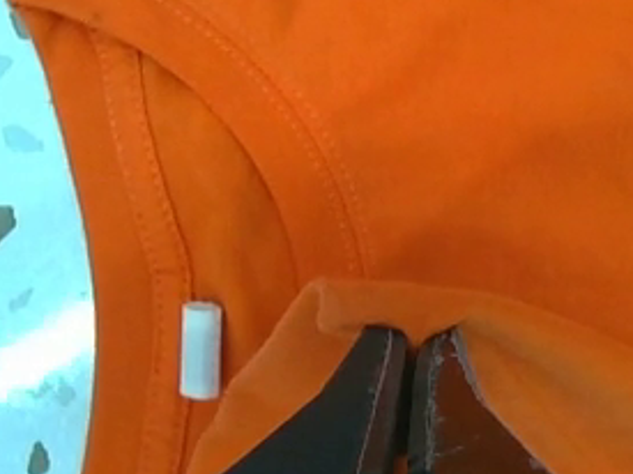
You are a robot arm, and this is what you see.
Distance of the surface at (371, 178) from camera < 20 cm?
no
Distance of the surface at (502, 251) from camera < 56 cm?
yes
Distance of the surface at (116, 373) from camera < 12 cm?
no
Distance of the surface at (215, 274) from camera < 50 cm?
yes
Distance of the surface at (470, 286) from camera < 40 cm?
yes
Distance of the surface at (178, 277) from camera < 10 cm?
no
